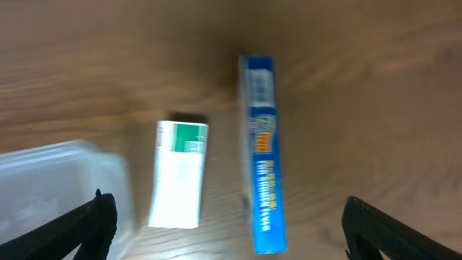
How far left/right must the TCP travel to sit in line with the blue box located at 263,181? About 1.2 inches to the right.
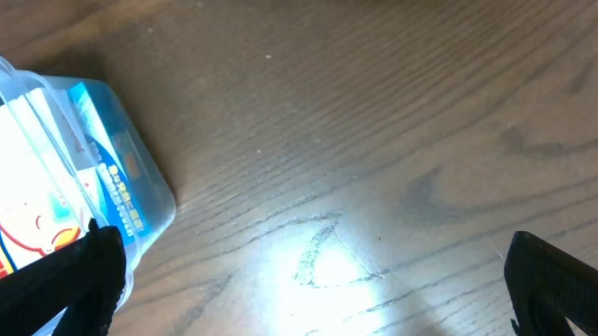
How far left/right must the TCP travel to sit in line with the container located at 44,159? About 5.6 inches to the left.
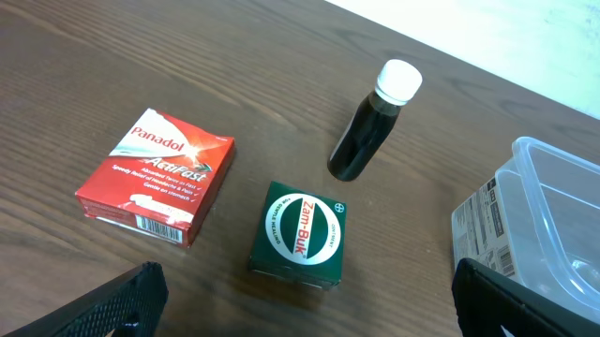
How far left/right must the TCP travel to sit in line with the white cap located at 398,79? About 2.8 inches to the right.
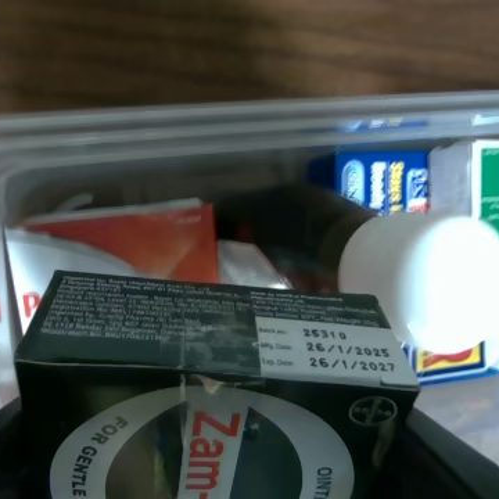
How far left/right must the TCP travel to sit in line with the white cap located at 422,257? About 1.8 inches to the right.
